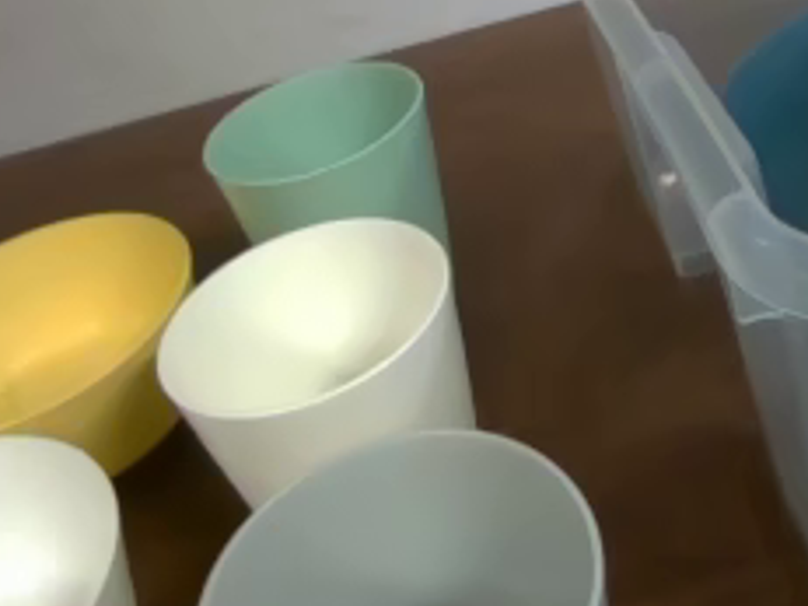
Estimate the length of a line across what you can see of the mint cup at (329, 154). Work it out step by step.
Actual span ≈ 7.8 cm
Endpoints: (204, 154), (431, 154)
Span in the image = 431 - 204 = 227 px
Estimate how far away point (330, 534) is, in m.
0.236
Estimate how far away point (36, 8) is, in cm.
59.3
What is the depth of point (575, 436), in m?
0.347
